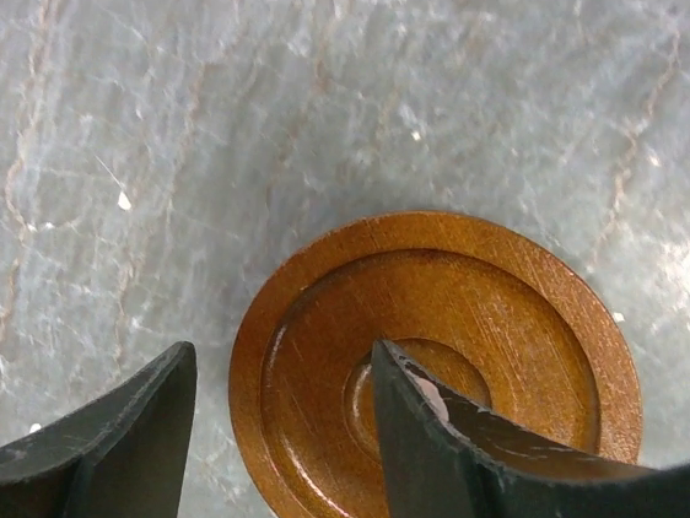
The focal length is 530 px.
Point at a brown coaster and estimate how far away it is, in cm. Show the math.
Pixel: (430, 280)
Opposite edges: (246, 462), (592, 292)
Size in the image = sqrt((592 - 246)^2 + (462 - 292)^2) = 386 px
Actual size: about 10.6 cm
Depth = focal length * actual size / size in the image = 530 * 10.6 / 386 = 14.6 cm
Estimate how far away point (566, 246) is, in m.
0.137
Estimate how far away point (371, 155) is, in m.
0.148
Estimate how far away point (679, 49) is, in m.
0.123
